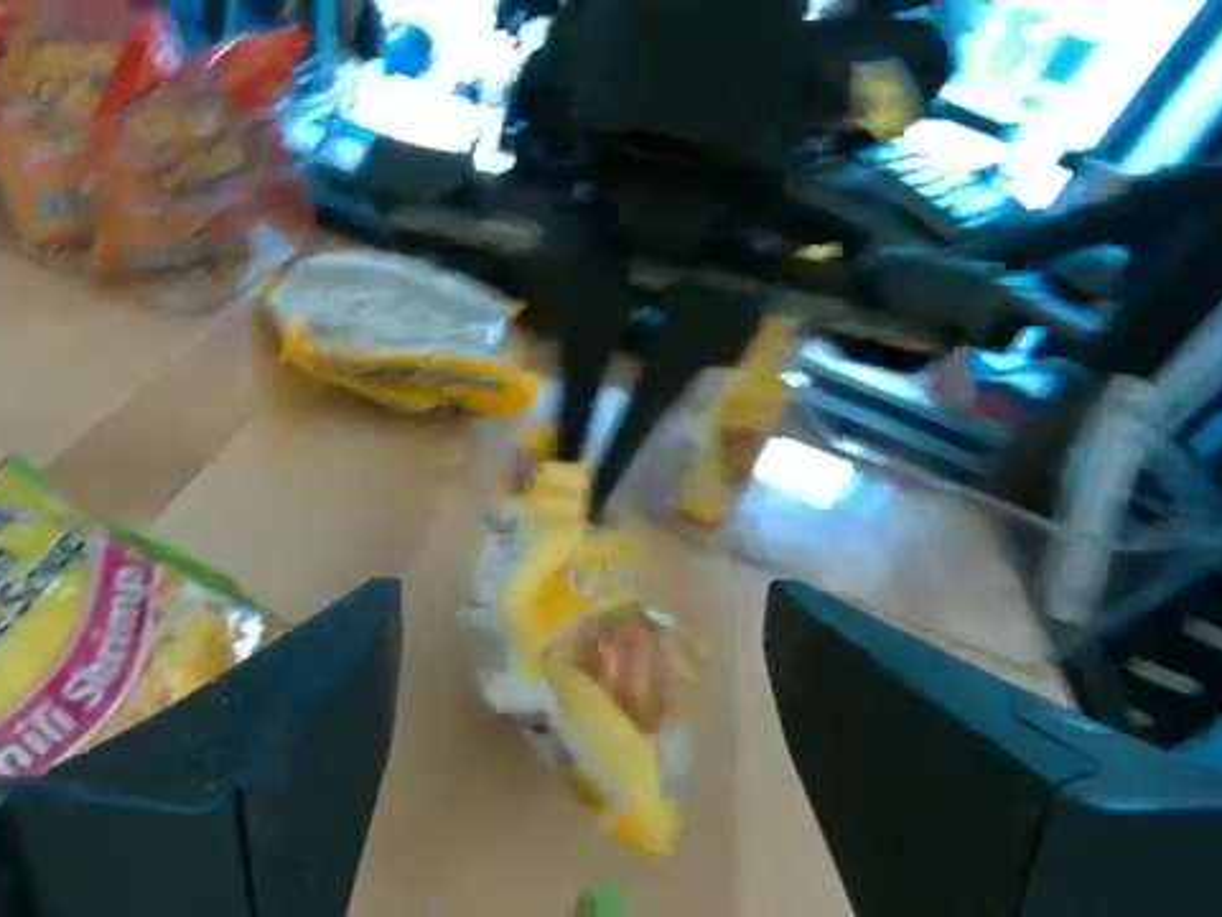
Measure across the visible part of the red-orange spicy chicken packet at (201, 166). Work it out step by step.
Physical size ≈ 10.1 cm
Edges: (201, 54), (201, 266)
Size in the image = 266 − 54 = 212 px
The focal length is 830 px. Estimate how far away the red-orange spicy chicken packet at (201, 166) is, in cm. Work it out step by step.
Depth = focal length × physical size / size in the image = 830 × 10.1 / 212 = 39.5 cm
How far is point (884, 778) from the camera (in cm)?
7.8
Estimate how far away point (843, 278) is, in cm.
23.3
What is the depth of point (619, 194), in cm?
23.9
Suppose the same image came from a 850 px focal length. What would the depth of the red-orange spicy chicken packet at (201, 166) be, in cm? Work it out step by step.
Depth = focal length × physical size / size in the image = 850 × 10.1 / 212 = 40.5 cm
